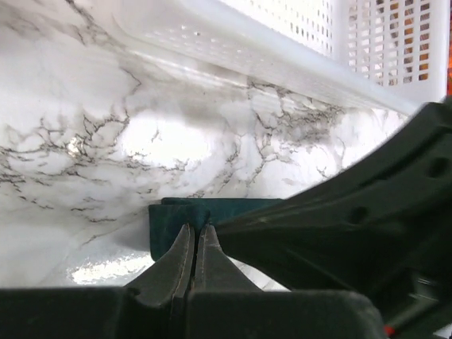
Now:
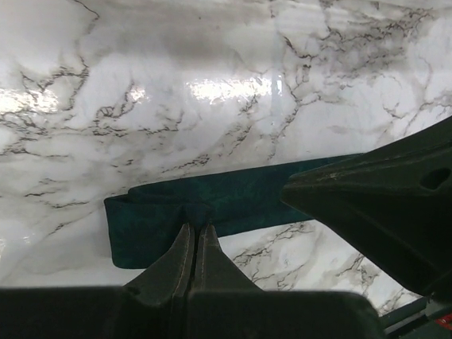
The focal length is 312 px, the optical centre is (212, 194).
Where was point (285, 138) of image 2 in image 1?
[255, 184]
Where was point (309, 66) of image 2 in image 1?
[270, 134]
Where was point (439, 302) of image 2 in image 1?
moved
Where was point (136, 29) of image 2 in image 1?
[163, 96]
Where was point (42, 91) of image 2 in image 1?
[96, 130]
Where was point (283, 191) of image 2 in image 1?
moved
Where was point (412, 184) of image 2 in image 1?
moved
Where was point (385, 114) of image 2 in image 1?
[318, 174]
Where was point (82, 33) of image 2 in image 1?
[128, 93]
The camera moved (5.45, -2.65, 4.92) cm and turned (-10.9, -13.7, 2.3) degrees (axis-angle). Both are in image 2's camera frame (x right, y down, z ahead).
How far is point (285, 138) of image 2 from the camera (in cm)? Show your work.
Match in image 1: (255, 184)
Lens distortion: small
With the camera's turn undone = (255, 184) rotated by (10.9, 13.7, -2.3) degrees = (336, 117)
Disparity in x = 336 - 285 = 51 px
Pixels from centre = 336 - 212 = 124 px
Depth = (focal length · move right - pixels from centre · move ahead) / disparity = (312 · 5.45 - 124 · 4.92) / 51 = (1700.4 - 610.08) / 51 = 1090.32 / 51 = 21.4 cm
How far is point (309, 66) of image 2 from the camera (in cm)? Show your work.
Match in image 1: (270, 134)
Lens distortion: small
With the camera's turn undone = (270, 134) rotated by (10.9, 13.7, -2.3) degrees = (355, 57)
Disparity in x = 355 - 309 = 46 px
Pixels from centre = 355 - 212 = 143 px
Depth = (focal length · move right - pixels from centre · move ahead) / disparity = (312 · 5.45 - 143 · 4.92) / 46 = (1700.4 - 703.56) / 46 = 996.84 / 46 = 21.7 cm
